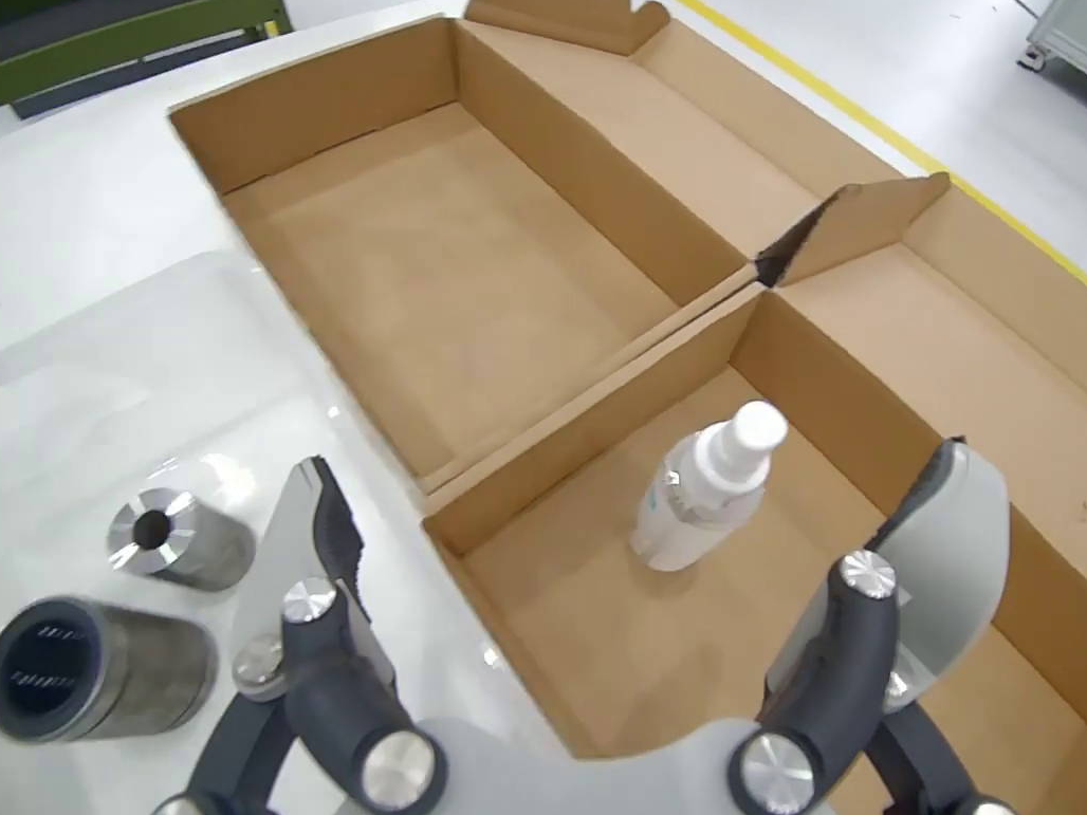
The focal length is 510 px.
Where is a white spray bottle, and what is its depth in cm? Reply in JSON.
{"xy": [708, 488], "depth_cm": 17.1}
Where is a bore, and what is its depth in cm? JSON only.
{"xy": [162, 536], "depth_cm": 21.5}
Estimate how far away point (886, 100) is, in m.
1.64
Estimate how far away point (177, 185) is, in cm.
36.4
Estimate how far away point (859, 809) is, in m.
0.22
